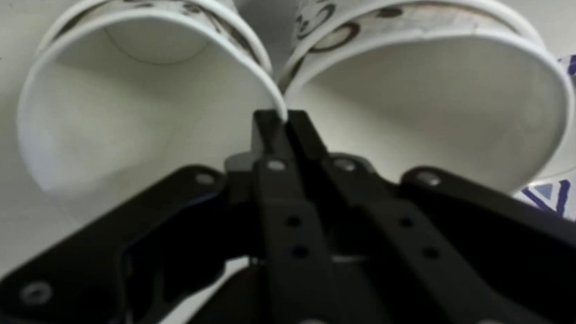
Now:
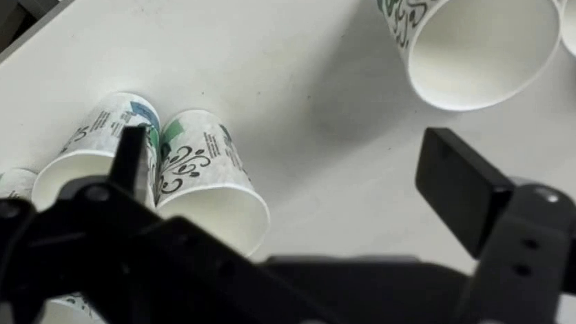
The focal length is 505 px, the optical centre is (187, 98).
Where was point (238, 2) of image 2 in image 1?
out of view
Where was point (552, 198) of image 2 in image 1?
on the gripper
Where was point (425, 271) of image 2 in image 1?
on the gripper
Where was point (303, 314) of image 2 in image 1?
on the gripper
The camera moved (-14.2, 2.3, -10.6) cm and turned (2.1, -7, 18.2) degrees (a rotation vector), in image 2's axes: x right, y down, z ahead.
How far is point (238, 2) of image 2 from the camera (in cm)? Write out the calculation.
In image 1: out of view, so can't triangulate
Depth by eye ≈ 39.7 cm
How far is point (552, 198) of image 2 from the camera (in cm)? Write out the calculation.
In image 1: it moves with the camera, so can't triangulate
Depth by eye ≈ 11.3 cm
